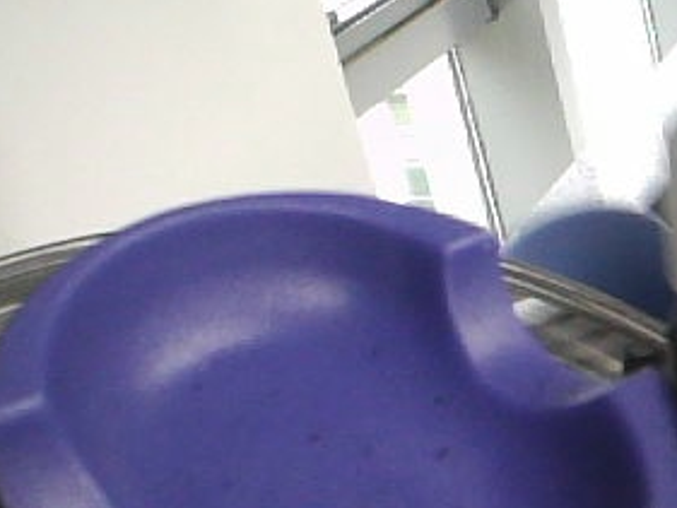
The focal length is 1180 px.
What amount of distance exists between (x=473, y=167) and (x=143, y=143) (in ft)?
3.985

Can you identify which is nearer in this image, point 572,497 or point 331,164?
point 572,497

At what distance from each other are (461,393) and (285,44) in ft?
2.299

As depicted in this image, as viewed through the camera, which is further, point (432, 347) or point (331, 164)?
point (331, 164)

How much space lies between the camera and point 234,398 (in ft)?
0.337

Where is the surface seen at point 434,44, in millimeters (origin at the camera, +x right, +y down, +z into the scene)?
(134, -289, 1614)

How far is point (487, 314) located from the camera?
4.14 inches

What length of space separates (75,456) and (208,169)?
631mm

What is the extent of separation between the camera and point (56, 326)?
100 millimetres

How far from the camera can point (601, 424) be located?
93 millimetres

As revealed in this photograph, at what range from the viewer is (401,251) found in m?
0.109

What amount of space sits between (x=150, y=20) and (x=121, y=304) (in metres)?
0.591

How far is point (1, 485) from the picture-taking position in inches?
3.44

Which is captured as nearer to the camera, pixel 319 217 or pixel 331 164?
pixel 319 217

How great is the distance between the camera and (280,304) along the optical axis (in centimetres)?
10.9

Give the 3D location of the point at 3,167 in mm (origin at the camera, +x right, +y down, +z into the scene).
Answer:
(-168, -43, 592)

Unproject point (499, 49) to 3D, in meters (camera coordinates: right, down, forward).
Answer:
(0.240, -0.302, 1.727)

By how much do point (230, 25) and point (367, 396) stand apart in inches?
25.69

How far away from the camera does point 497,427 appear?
0.321ft

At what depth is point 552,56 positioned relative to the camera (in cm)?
170.2
